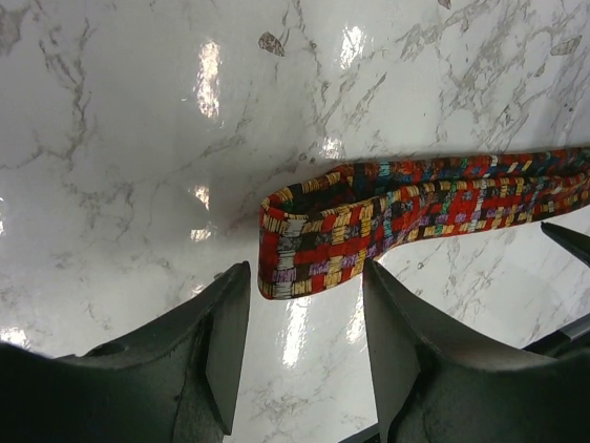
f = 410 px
(1) In terms of depth, which comes first from the camera: pixel (34, 157) or pixel (156, 213)?
Solution: Pixel (34, 157), by the look of it.
(2) hey which is further back, pixel (178, 122) or pixel (490, 332)
Solution: I think pixel (490, 332).
(3) Looking at this photo, what's the depth of pixel (259, 380) (mm)?
Solution: Estimated at 226 mm.
